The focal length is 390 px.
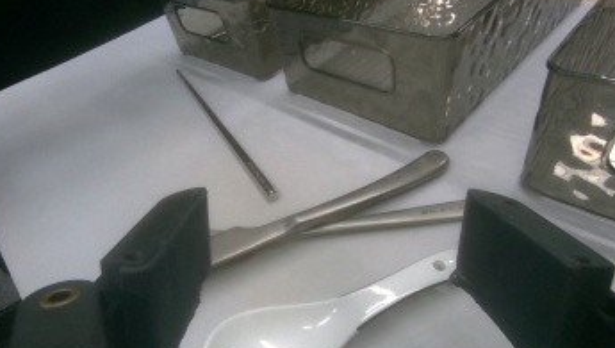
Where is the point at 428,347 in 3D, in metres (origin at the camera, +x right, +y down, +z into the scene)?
(0.054, 0.078, 0.171)

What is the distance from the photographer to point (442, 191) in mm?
235

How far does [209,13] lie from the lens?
354 mm

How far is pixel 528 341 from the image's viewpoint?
77 millimetres

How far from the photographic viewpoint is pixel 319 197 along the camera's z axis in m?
0.247

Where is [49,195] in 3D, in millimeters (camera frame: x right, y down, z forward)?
(-202, 17, 295)

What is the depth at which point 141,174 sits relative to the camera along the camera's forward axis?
0.969ft

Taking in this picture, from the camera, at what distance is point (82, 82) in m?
0.434

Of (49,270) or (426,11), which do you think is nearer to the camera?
(49,270)

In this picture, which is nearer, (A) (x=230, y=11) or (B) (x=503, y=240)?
(B) (x=503, y=240)

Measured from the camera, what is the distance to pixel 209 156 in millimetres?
298

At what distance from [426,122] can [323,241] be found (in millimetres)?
104

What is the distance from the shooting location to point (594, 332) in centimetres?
6.8

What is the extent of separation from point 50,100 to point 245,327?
1.234ft

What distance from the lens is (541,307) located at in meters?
0.073

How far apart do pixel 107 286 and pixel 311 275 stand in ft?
0.496

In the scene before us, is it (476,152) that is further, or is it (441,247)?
(476,152)

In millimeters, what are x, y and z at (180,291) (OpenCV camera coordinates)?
(-26, 24, 78)

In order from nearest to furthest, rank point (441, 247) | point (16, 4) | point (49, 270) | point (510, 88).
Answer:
point (441, 247)
point (49, 270)
point (510, 88)
point (16, 4)

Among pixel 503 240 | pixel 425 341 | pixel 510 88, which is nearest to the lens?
pixel 503 240

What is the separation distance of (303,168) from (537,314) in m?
0.204

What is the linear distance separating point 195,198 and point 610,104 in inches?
6.89

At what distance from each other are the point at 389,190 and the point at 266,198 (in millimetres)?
79
